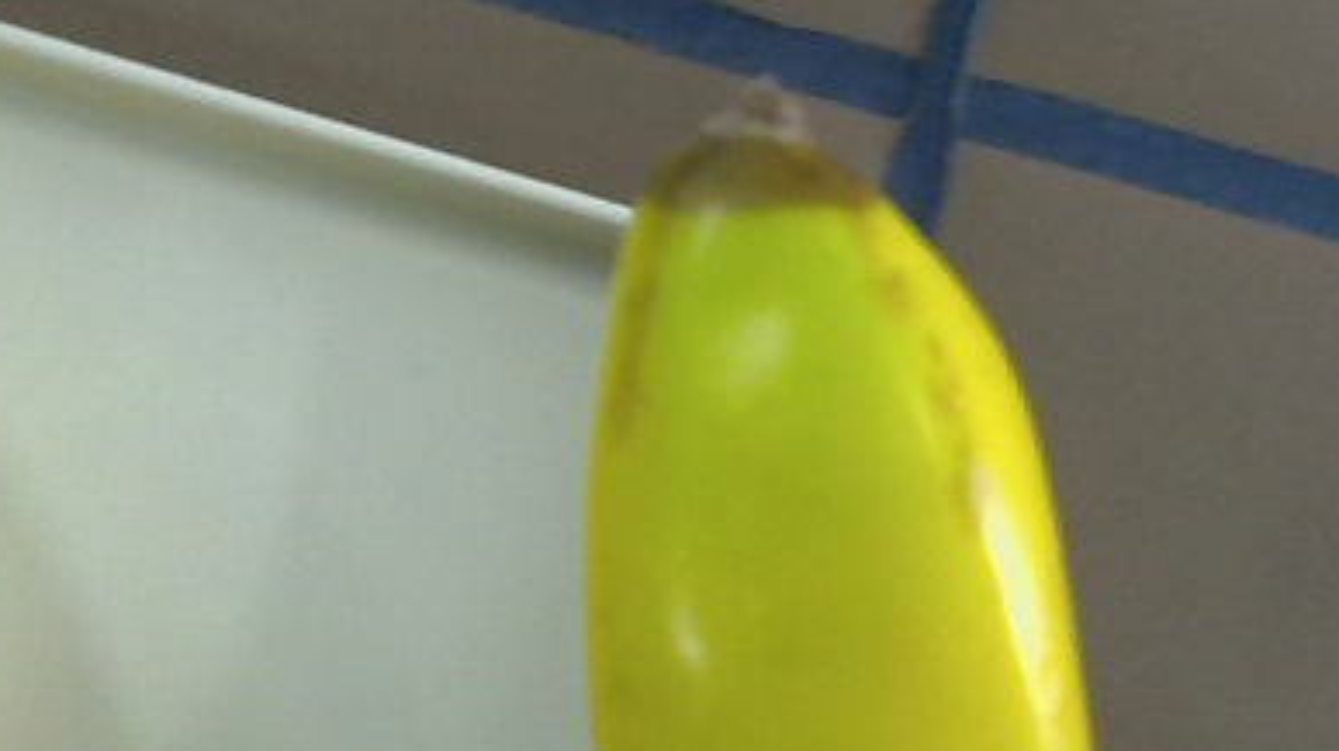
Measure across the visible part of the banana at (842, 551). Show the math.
Physical size: about 4.3 cm
Opposite edges: (586, 587), (1052, 522)
Size in pixels = sqrt((1052 - 586)^2 + (587 - 522)^2) = 471 px
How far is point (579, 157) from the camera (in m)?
0.244
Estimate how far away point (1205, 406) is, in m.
0.245
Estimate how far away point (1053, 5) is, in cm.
24.7
